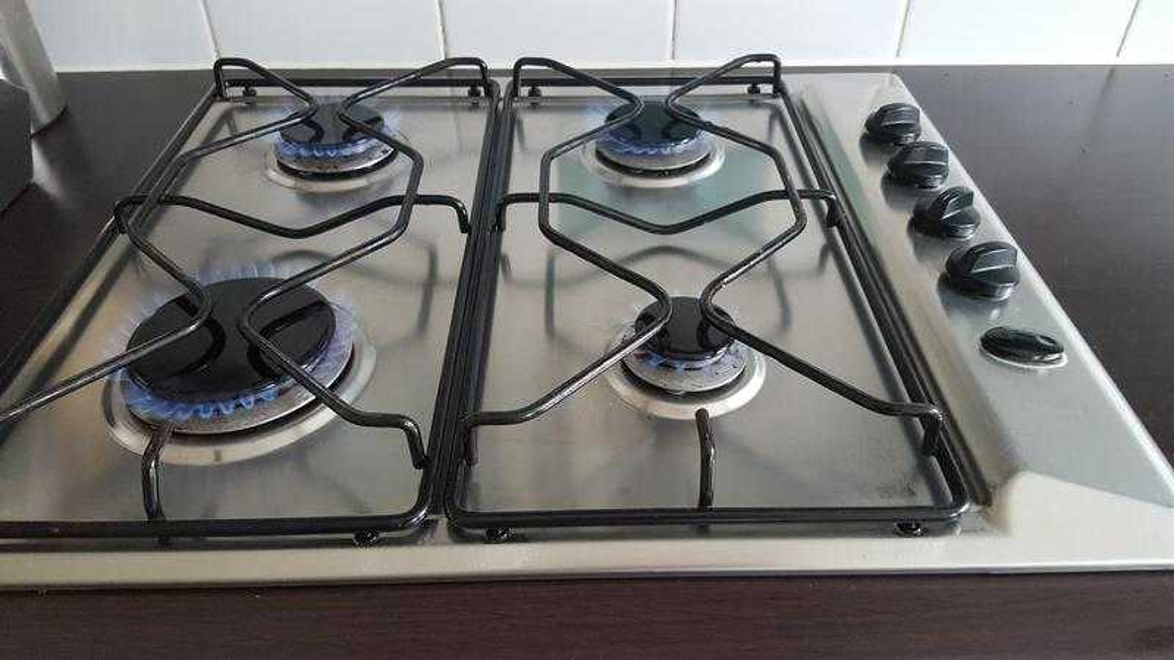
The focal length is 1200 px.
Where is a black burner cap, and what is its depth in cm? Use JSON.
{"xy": [226, 345], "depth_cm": 64.1}
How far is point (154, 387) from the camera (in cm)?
61.7
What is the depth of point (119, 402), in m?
0.644
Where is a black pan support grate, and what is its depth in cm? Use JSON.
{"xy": [709, 310], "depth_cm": 63.4}
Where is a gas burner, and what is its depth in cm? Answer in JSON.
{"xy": [234, 374], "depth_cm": 62.4}
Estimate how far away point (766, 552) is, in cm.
56.9
